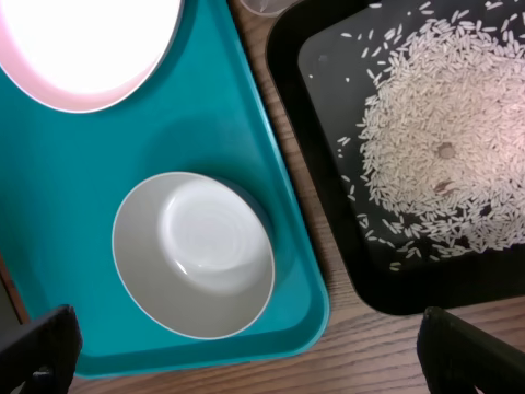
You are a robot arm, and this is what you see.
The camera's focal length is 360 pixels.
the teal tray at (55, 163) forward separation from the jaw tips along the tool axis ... 9.0 inches
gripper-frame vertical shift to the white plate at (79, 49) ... up by 2.4 inches
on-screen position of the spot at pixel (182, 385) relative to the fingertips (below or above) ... below
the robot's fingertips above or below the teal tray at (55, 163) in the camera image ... below
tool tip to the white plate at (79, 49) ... 10.5 inches
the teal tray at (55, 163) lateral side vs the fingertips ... left
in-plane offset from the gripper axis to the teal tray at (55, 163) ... left by 6.9 inches and down by 1.4 inches
